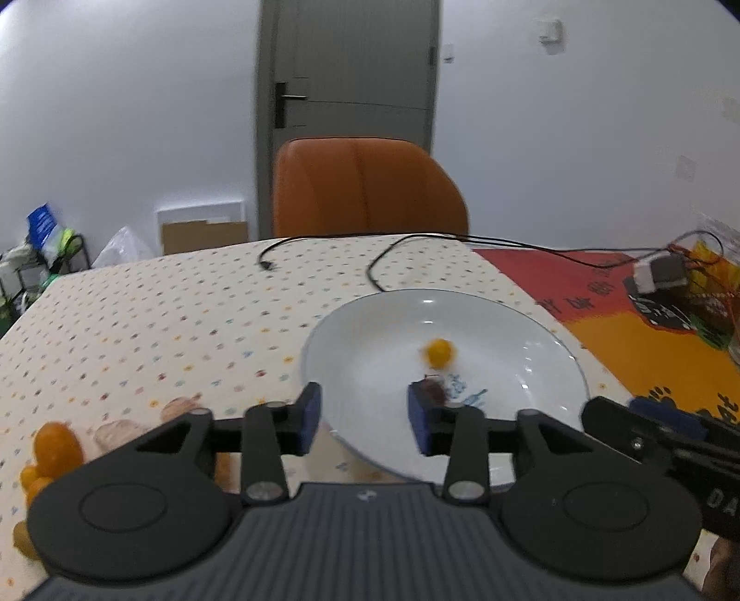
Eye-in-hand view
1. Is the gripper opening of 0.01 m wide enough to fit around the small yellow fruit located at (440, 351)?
Nope
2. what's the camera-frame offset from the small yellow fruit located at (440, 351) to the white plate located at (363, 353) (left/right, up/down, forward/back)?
0.061 m to the left, 0.002 m down and 0.009 m forward
